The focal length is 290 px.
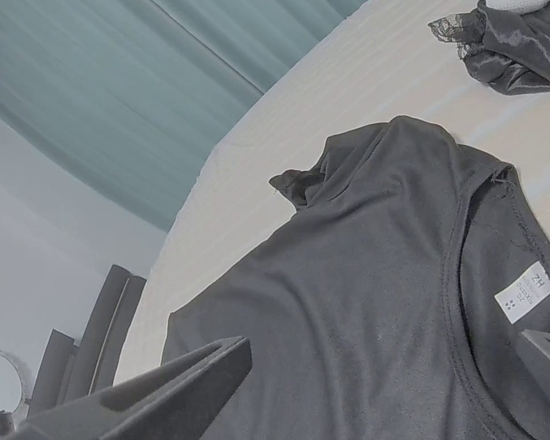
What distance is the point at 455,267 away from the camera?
0.153 meters

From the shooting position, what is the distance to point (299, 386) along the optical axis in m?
0.224

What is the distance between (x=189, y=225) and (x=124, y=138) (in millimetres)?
1438

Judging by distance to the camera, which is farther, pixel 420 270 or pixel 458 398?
pixel 420 270

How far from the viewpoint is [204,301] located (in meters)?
0.479

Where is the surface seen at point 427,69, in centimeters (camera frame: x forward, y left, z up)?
(29.9, -17.9, 19.0)

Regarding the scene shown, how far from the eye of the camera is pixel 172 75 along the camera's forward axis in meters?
1.616

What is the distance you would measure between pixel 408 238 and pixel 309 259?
4.64 inches

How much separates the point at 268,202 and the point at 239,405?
0.981 ft

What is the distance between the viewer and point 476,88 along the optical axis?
0.699 ft

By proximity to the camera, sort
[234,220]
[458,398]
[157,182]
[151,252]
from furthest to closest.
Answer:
[151,252], [157,182], [234,220], [458,398]

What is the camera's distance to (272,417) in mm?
232

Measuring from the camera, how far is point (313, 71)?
2.572 ft

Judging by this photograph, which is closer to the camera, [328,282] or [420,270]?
[420,270]

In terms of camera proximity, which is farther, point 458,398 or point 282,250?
point 282,250

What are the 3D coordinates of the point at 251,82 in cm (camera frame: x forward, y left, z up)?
(156.2, 15.9, 74.6)

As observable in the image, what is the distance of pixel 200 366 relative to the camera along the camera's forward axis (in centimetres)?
8.1

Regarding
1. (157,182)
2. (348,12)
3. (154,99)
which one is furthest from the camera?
(157,182)

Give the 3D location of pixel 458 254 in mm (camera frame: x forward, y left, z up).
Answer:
(155, -110, -23)

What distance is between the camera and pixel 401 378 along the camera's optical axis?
153 mm

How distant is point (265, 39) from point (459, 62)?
1.369 m

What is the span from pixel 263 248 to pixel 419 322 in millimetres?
250

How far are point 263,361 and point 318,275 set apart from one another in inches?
4.01
